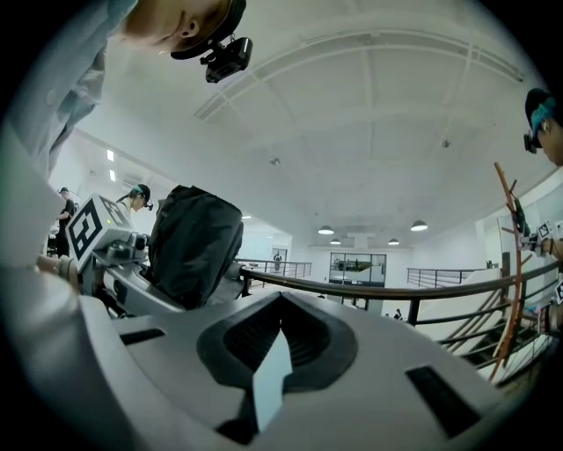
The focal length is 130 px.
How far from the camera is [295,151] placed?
120.47 inches

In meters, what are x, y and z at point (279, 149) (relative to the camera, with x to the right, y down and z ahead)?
(-0.093, -1.930, 3.045)

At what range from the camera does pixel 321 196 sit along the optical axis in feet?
15.926

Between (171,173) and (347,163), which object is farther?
(347,163)

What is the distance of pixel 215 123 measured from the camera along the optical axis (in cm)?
221.9

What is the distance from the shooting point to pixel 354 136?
7.607 ft

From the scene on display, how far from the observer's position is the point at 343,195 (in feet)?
14.980

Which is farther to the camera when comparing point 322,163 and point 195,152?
point 322,163

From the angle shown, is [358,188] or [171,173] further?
[358,188]

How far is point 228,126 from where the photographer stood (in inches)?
92.23

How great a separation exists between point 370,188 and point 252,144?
12.607 feet

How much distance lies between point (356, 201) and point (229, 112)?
4.896 meters

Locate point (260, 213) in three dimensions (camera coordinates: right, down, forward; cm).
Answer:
(-65.7, -37.8, 387.5)

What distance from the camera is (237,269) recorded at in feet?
3.730

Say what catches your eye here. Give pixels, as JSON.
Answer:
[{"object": "black backpack", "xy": [194, 245]}]

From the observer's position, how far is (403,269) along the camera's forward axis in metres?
5.291

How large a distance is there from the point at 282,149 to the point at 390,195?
13.115 ft

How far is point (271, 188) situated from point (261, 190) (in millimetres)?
405
